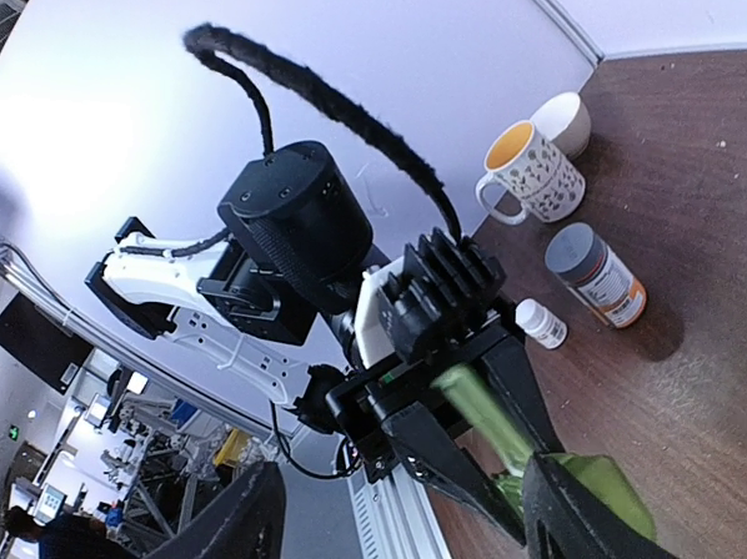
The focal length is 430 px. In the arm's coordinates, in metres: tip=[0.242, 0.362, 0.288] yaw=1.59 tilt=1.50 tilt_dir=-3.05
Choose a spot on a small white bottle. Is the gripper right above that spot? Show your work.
Small white bottle: pixel (535, 318)
Spot straight below the gripper: below the image
Error right in the image ≈ -0.032 m
Error up in the image ≈ 0.273 m
Image right, in the arm's axes = (cos(yaw), sin(yaw)) = (cos(1.59), sin(1.59)) = (-0.019, 1.000)
Image up, in the arm's axes = (-sin(yaw), cos(yaw)) = (-1.000, -0.019)
Move = error right * image right + error up * image up = -0.032 * (-0.019, 1.000) + 0.273 * (-1.000, -0.019) = (-0.272, -0.037) m
Goal = tip + move = (0.242, 0.362) + (-0.272, -0.037) = (-0.030, 0.325) m
Length of the move = sqrt((-0.272)^2 + (-0.037)^2) = 0.275 m
Lined up (within 0.02 m)? 0.275 >= 0.02, so no
